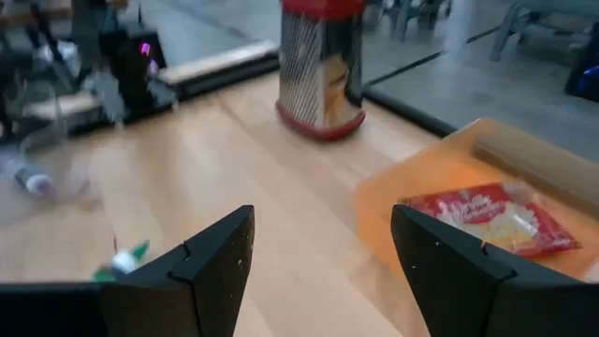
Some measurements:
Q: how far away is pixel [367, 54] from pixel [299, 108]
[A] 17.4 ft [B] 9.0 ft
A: B
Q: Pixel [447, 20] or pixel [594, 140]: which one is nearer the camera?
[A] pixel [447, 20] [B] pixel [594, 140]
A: B
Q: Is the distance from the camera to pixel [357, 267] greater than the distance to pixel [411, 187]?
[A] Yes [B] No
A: B
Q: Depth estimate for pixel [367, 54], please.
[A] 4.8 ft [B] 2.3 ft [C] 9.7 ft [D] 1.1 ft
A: C
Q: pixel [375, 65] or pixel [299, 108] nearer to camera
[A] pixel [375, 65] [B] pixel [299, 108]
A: B
